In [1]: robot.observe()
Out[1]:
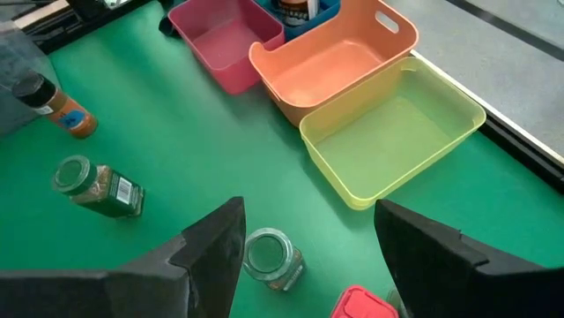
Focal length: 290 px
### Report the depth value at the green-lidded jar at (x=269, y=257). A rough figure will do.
240 millimetres

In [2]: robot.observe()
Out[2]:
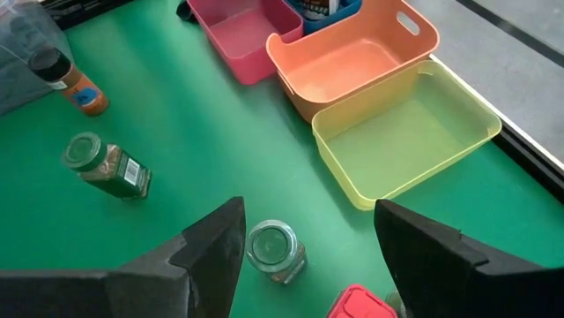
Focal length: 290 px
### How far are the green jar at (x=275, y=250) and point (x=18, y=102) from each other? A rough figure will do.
541 millimetres

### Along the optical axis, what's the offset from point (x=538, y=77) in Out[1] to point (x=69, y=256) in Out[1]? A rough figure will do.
-977 millimetres

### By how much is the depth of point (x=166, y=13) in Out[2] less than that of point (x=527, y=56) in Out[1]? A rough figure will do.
846 millimetres

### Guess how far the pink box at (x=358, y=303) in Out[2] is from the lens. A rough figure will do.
238 millimetres

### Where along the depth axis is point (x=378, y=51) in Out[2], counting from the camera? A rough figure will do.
460 millimetres

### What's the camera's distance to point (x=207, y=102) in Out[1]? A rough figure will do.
468 millimetres

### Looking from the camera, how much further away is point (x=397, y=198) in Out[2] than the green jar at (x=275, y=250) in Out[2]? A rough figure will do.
118 millimetres

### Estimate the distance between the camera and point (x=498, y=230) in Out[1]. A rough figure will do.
323 millimetres

